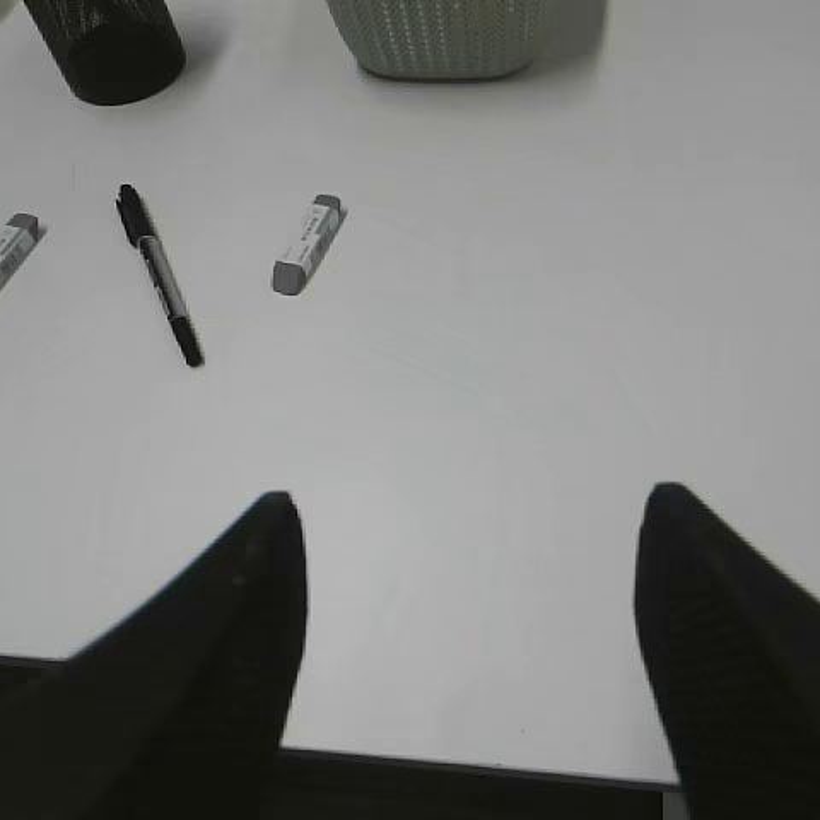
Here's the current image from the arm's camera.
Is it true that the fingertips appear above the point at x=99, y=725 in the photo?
Yes.
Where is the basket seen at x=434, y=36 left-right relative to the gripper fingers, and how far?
1.4 cm left.
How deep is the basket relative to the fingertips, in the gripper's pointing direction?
Around 43.0 cm.
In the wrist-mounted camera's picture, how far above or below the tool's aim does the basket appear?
5.2 cm up.
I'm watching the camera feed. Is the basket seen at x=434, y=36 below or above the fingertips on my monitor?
Above.
